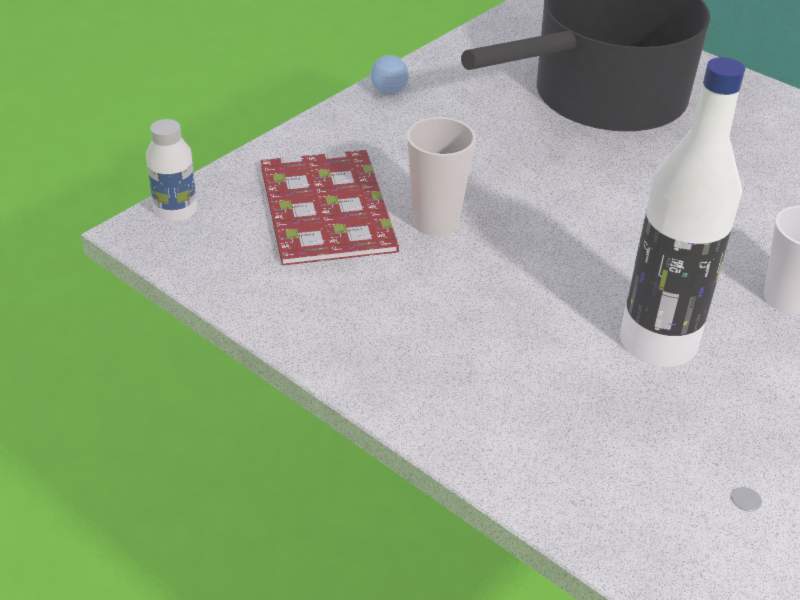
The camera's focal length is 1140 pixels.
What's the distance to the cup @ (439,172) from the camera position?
Around 1.16 m.
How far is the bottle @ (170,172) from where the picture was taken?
1.19 m, roughly.
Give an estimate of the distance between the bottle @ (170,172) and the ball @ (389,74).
About 0.34 m, straight-line.
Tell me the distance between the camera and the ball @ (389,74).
About 1.40 m from the camera.
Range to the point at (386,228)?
Around 1.22 m.
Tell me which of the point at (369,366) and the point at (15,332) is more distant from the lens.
The point at (15,332) lies farther out.
